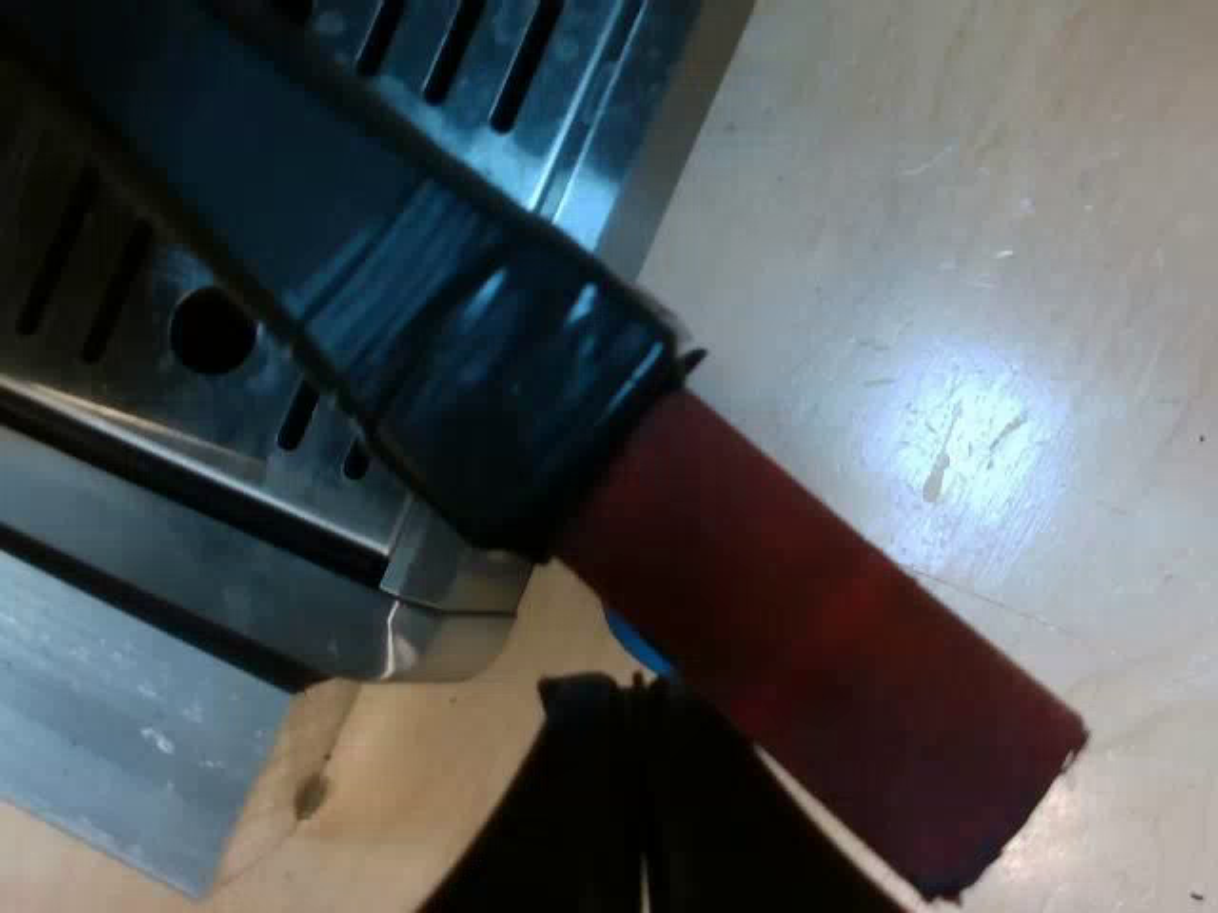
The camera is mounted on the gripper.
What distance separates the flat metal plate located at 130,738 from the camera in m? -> 0.258 m
